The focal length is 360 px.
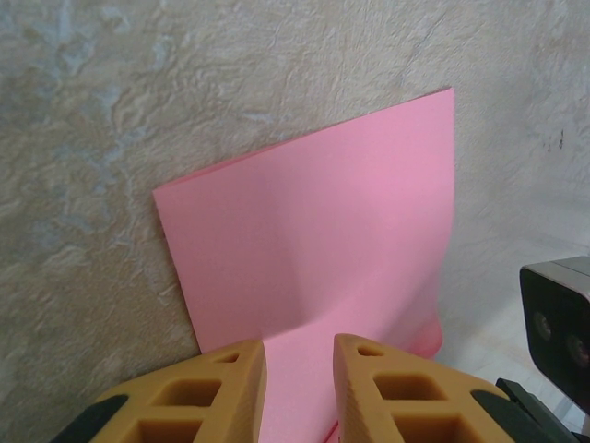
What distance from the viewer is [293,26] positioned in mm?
73

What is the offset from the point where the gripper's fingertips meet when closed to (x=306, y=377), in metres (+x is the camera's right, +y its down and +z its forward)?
(0.004, 0.014, 0.016)

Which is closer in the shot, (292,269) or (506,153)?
(292,269)

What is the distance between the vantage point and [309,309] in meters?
0.101

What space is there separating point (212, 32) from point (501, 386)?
18.3 cm

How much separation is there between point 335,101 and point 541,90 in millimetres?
129

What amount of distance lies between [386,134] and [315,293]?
0.160 feet

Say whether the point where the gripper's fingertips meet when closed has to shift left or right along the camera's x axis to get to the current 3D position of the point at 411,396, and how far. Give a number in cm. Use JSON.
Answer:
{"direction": "right", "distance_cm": 2.4}

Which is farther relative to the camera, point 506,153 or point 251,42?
point 506,153

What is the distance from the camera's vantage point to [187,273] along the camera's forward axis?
7.3 centimetres

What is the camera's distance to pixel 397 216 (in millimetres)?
115

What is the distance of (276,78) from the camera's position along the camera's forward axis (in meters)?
0.074

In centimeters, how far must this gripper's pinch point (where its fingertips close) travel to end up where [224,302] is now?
2.6

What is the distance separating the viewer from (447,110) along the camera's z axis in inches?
4.58

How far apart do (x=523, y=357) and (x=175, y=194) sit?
12.67 inches

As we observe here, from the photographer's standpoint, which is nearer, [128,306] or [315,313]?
[128,306]

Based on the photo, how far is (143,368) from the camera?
73 mm

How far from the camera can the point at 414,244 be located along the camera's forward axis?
127 millimetres

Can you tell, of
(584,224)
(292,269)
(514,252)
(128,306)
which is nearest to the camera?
(128,306)

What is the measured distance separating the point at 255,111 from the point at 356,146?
0.032 m

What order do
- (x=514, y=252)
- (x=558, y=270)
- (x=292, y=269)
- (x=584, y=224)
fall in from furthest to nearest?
(x=584, y=224) → (x=514, y=252) → (x=558, y=270) → (x=292, y=269)

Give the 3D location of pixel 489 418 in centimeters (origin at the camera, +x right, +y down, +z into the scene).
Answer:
(3.1, 3.1, 5.5)

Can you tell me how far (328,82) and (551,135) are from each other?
0.532ft

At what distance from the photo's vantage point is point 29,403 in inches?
2.41

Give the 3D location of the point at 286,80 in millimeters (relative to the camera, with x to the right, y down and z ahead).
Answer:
(-1, -29, 75)

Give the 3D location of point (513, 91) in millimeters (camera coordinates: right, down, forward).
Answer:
(89, -51, 142)

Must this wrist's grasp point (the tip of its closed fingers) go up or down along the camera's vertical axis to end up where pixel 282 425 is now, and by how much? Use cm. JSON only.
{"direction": "down", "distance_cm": 2.9}
